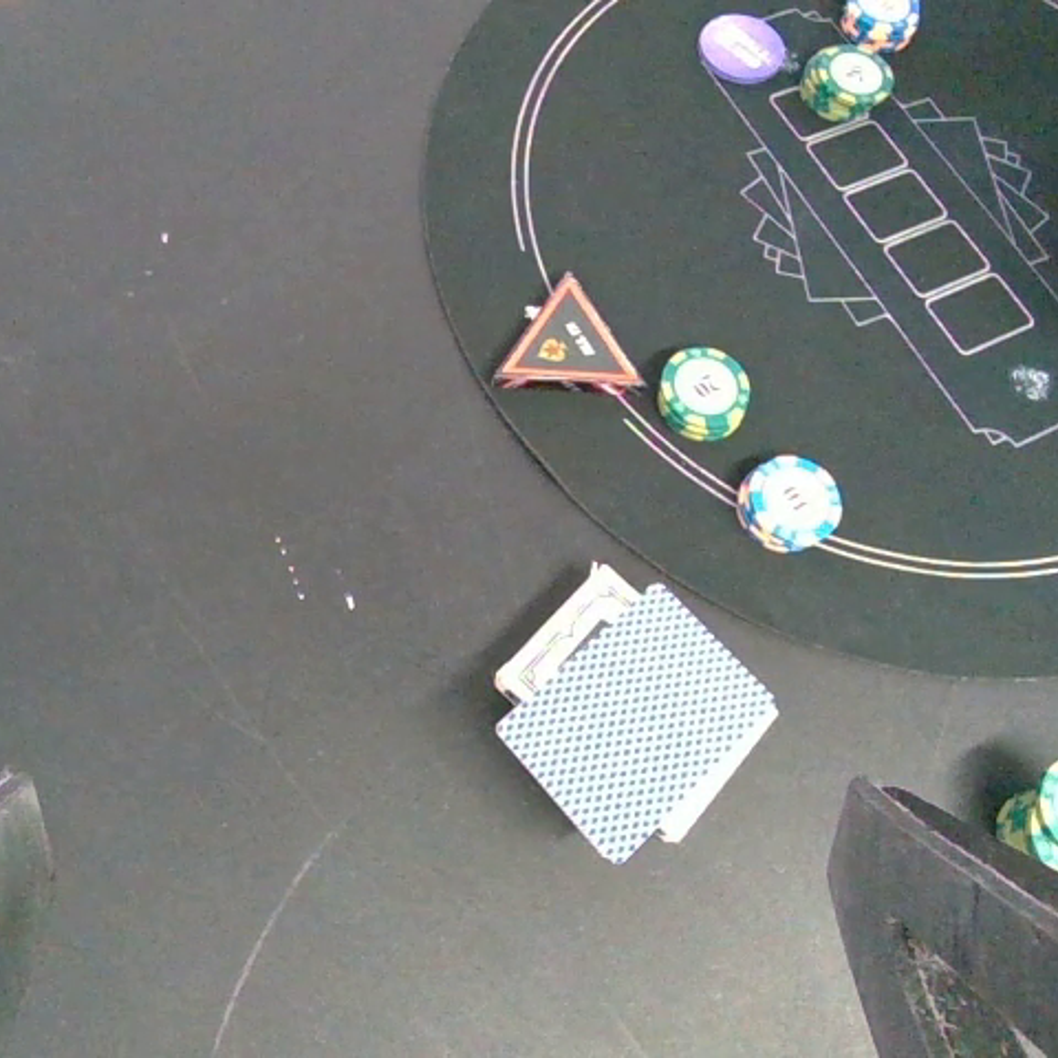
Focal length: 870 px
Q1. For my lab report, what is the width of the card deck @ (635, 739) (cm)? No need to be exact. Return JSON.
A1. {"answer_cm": 9}

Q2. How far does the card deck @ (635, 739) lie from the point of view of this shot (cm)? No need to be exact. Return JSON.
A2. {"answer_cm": 31}

